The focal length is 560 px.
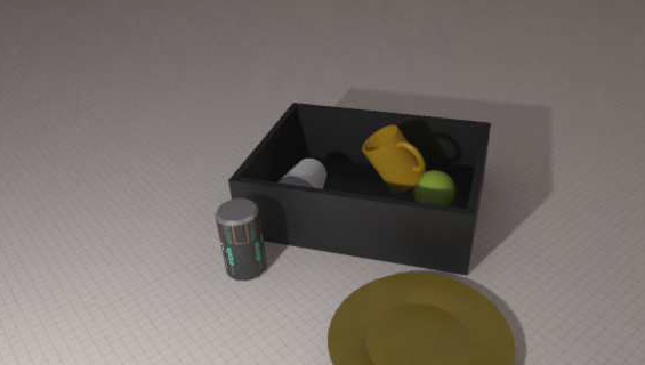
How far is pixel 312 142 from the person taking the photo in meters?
1.190

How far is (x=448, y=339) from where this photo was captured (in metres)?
0.774

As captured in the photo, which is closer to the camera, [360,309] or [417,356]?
[417,356]

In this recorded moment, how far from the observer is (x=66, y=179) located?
1.192 m

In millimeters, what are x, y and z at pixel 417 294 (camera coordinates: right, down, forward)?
(144, 171, 843)

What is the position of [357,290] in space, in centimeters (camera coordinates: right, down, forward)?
(5.4, 16.4, 84.9)

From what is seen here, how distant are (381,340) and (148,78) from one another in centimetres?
114.6

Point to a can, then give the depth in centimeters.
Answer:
[241, 238], 85.1 centimeters

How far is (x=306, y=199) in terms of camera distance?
2.958ft

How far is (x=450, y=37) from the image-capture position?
1.791m

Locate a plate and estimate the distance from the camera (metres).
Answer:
(421, 346), 0.767 metres

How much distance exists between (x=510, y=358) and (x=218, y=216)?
0.459 m

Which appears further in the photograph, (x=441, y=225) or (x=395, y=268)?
(x=395, y=268)

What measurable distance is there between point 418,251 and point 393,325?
139mm

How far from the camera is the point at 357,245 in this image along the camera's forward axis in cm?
92.2

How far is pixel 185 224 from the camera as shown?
1.040 metres

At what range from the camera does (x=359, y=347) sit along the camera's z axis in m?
0.769

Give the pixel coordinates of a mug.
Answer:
(394, 159)

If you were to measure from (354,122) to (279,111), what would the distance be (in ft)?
1.085
